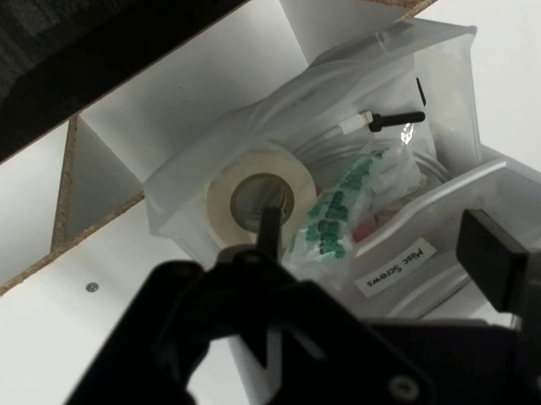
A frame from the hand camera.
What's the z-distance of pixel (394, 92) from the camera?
About 21.7 cm.

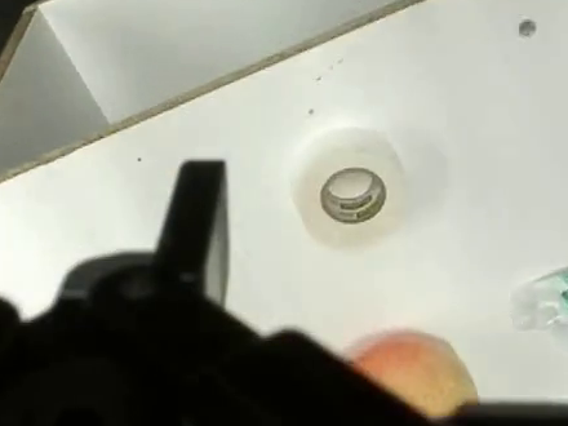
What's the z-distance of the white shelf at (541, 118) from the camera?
About 45.2 cm.

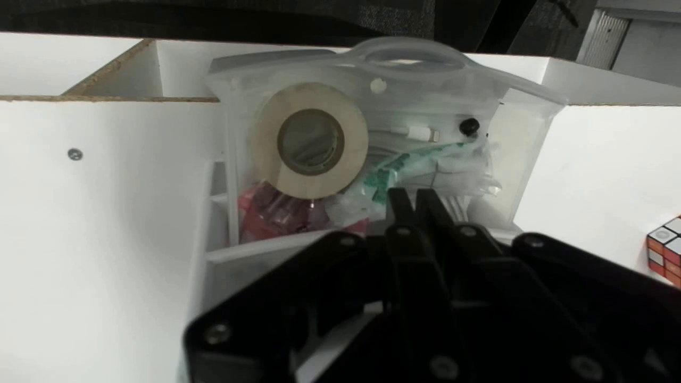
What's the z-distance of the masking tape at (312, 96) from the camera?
About 17.5 cm.

